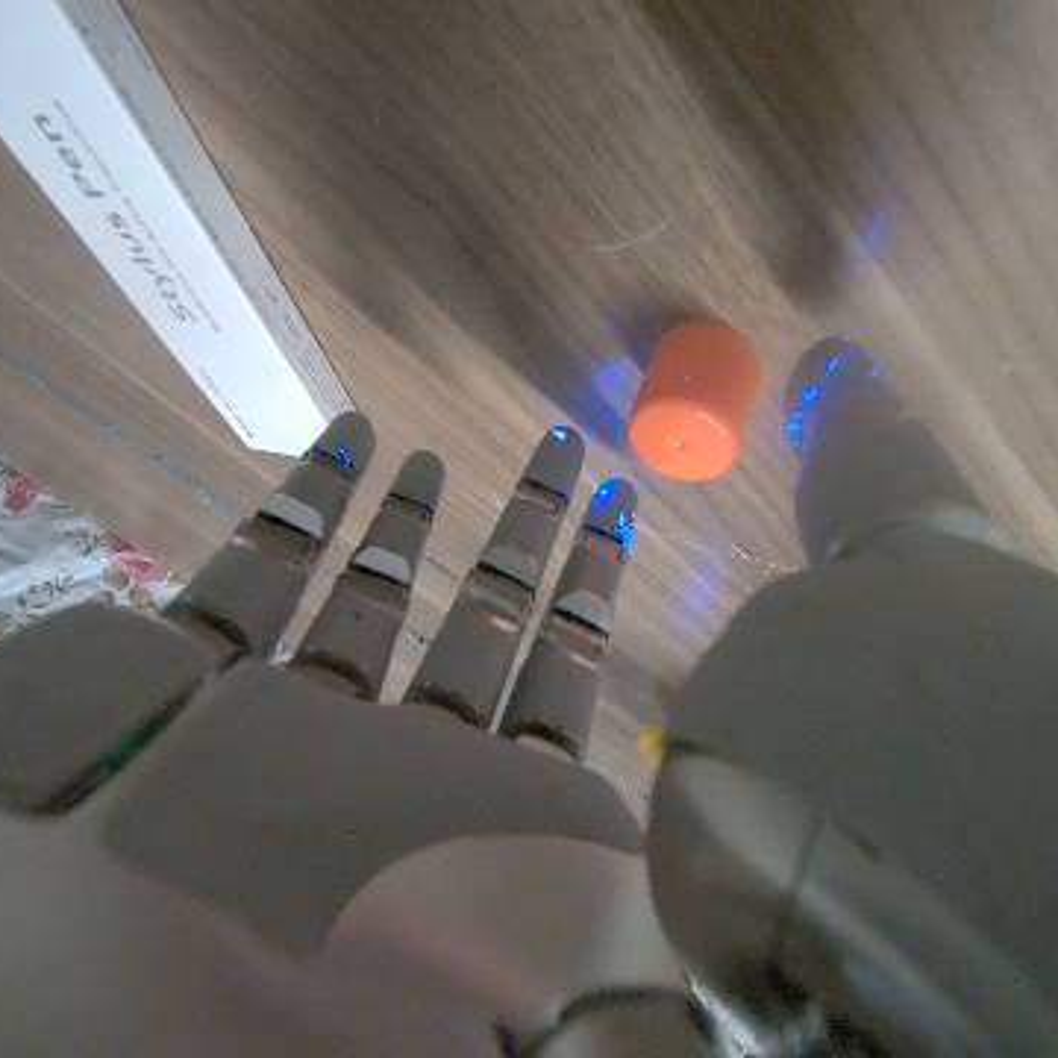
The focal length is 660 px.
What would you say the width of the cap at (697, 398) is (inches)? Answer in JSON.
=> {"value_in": 1.0}
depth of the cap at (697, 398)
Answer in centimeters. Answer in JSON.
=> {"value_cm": 14.2}
